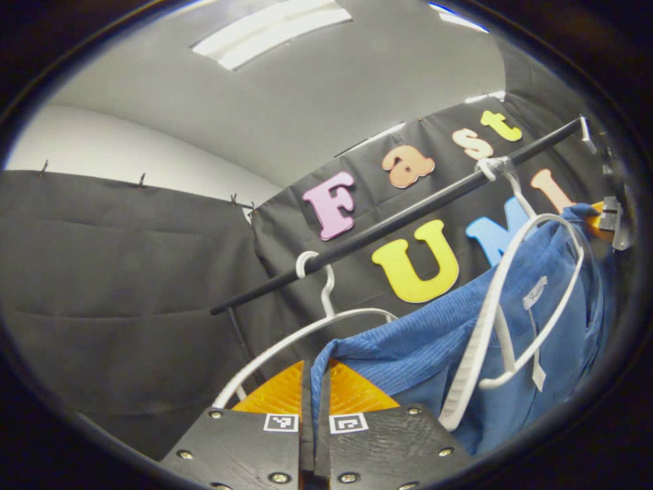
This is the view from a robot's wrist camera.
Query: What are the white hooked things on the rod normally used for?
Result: They're hangers, used for hanging up clothes.
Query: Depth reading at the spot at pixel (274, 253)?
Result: Approx. 111.0cm.
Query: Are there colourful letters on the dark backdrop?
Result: Yes, there are several.
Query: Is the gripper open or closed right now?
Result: It's nearly closed, with blue fabric pinched between the jaws.
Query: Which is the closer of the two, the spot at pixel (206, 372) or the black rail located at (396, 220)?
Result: The black rail located at (396, 220).
